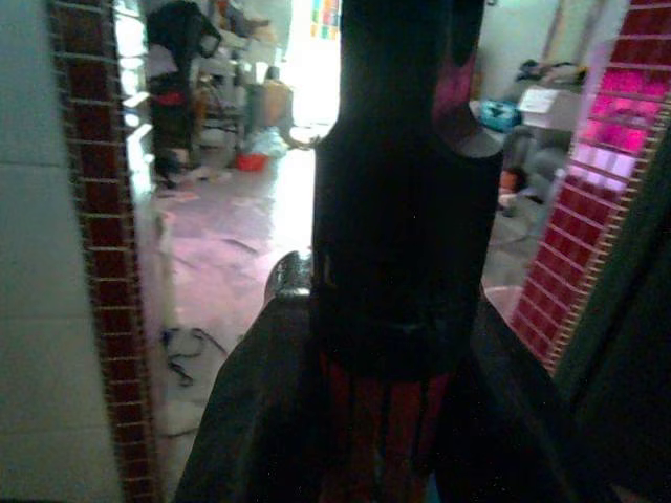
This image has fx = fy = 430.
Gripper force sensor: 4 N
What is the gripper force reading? 4 N
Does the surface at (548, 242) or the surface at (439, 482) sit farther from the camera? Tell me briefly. The surface at (548, 242) is further.
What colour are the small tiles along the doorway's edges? Dark red
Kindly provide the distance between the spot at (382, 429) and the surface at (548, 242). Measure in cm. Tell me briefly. Just about 103.7 centimetres.
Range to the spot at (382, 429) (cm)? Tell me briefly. Close to 6.2 centimetres.
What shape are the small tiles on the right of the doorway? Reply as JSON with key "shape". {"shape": "rectangular"}
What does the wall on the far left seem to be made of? Ceramic tiles
